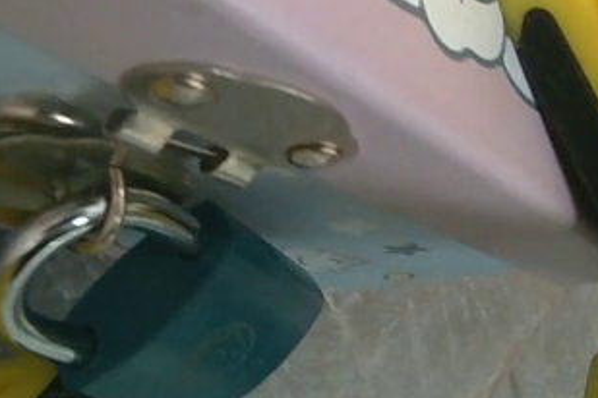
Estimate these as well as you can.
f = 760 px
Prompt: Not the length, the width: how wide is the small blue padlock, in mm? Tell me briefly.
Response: Just about 24 mm.

